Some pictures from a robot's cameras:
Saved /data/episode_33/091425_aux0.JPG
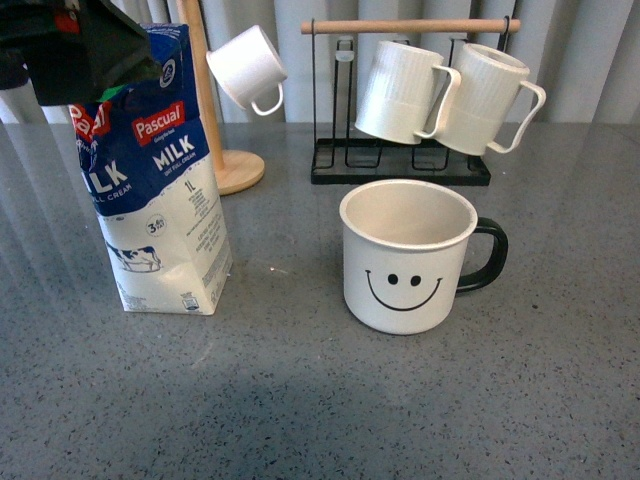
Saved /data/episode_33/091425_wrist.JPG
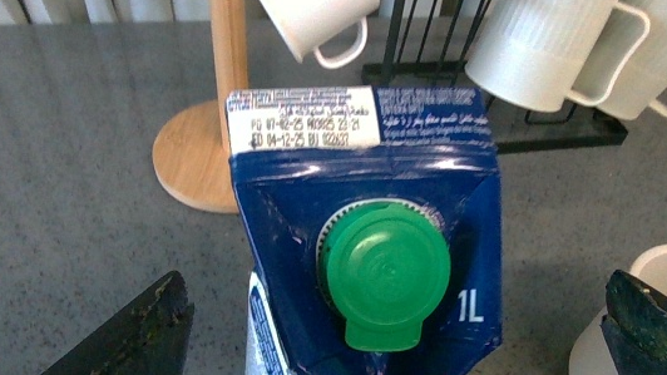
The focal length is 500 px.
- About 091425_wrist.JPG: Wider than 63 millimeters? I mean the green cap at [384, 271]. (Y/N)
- N
